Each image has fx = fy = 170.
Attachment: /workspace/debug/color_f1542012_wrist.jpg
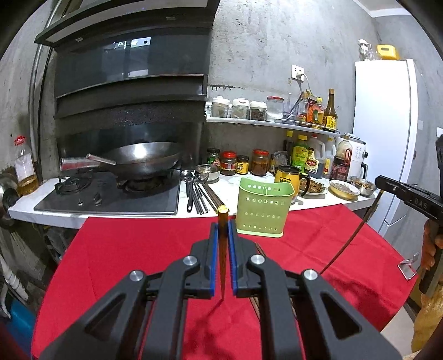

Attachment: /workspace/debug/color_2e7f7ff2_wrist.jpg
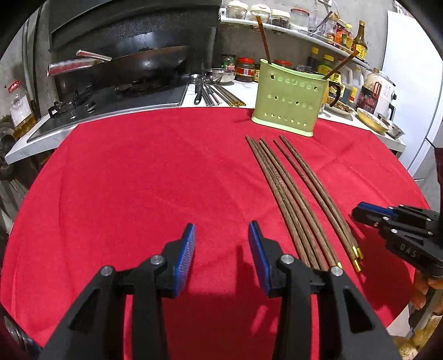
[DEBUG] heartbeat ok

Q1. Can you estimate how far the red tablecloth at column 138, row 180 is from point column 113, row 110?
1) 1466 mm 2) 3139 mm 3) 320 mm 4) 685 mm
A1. 3) 320 mm

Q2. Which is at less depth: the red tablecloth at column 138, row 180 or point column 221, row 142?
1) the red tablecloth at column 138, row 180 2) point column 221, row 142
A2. 1) the red tablecloth at column 138, row 180

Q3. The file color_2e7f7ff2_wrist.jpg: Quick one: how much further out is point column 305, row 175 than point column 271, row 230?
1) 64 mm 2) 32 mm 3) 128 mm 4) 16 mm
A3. 1) 64 mm

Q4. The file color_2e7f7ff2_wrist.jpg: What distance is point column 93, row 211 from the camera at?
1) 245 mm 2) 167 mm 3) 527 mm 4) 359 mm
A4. 2) 167 mm

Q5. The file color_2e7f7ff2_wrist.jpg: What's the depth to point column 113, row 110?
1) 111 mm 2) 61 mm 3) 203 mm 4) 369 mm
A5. 4) 369 mm

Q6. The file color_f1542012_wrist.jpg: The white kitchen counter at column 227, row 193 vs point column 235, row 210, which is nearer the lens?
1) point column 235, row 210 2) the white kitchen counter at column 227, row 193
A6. 1) point column 235, row 210

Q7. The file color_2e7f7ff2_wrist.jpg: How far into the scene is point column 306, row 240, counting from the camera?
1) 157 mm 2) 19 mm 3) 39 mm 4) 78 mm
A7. 1) 157 mm

